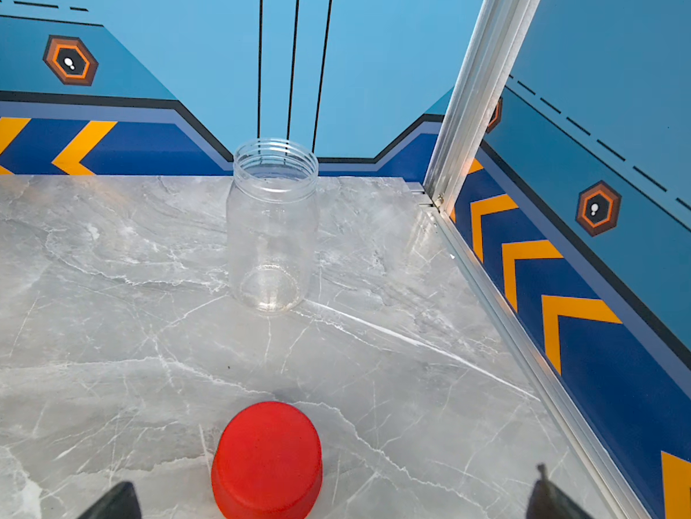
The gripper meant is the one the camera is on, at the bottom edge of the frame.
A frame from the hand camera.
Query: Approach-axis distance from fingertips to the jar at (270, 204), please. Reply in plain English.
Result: Only counting the approach direction, the jar at (270, 204) is forward of the fingertip plane by 0.211 m.
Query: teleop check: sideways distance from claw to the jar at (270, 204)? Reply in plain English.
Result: Laterally, the jar at (270, 204) lies away from the gripper tips by 0.048 m left.
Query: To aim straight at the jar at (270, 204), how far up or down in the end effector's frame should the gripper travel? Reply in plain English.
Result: The TCP, moving up or down in the tool frame to center on the jar at (270, 204), needs to go 0.008 m up.
